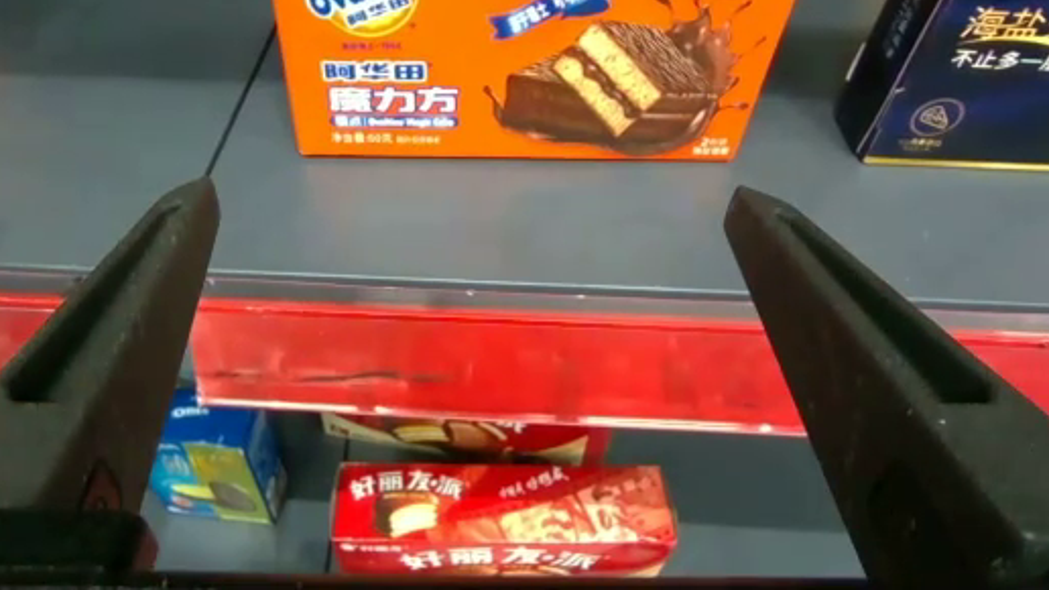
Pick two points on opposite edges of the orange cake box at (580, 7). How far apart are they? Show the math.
True size ~ 18.1 cm
Opposite edges: (276, 4), (790, 10)
Size in pixels = sqrt((790 - 276)**2 + (10 - 4)**2) = 514 px
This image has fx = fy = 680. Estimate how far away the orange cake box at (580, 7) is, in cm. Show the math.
Distance = focal length * true size / size in pixels = 680 * 18.1 / 514 = 23.9 cm
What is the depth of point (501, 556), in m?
0.460
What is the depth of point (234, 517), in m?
0.558
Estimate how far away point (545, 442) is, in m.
0.539
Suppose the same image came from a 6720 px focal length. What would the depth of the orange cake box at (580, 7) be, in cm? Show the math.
Distance = focal length * true size / size in pixels = 6720 * 18.1 / 514 = 236.6 cm
